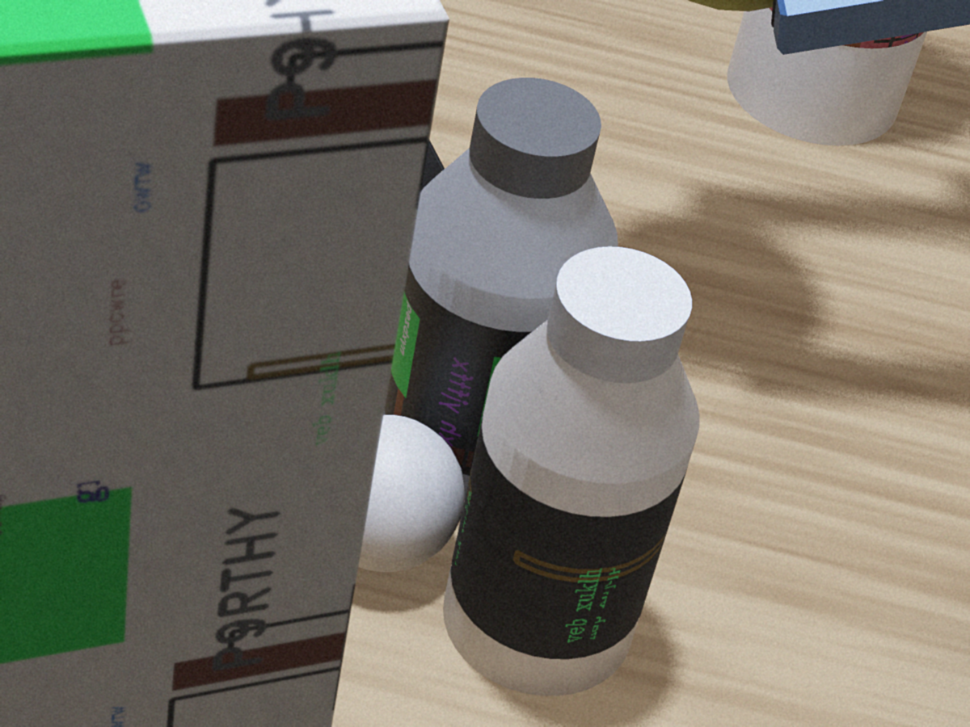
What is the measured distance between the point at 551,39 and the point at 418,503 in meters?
0.254

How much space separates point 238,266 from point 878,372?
0.406 m

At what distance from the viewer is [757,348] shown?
624mm

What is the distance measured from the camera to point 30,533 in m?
0.266

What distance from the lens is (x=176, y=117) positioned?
227mm

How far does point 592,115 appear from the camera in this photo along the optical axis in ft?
1.649

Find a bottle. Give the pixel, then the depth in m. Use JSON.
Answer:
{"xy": [575, 479], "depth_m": 0.466}

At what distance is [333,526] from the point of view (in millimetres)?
286

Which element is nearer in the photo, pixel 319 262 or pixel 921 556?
pixel 319 262

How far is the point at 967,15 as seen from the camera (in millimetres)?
538

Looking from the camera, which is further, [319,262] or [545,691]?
[545,691]

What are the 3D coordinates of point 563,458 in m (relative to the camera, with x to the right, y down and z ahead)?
(0.017, 0.021, 0.466)

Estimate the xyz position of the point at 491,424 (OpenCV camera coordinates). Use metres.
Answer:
(0.001, 0.014, 0.479)

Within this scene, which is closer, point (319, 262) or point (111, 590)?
point (319, 262)

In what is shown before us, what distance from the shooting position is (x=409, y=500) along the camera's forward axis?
1.691 feet

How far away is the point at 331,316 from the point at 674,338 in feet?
0.681

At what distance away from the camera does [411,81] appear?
0.768 feet

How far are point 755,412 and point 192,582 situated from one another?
34.1 centimetres
